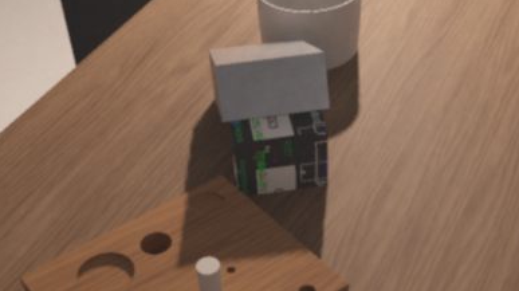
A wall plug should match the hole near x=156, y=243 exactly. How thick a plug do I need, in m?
approximately 0.025 m
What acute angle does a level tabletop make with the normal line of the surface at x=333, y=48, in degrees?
approximately 3°
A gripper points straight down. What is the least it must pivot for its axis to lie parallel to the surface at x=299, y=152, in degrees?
approximately 0°
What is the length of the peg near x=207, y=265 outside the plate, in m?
approximately 0.034 m
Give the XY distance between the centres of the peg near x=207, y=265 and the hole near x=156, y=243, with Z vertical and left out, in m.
approximately 0.075 m
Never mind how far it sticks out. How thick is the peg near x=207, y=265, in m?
approximately 0.016 m
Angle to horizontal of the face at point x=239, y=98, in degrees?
approximately 64°
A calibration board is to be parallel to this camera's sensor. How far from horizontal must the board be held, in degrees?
approximately 52°
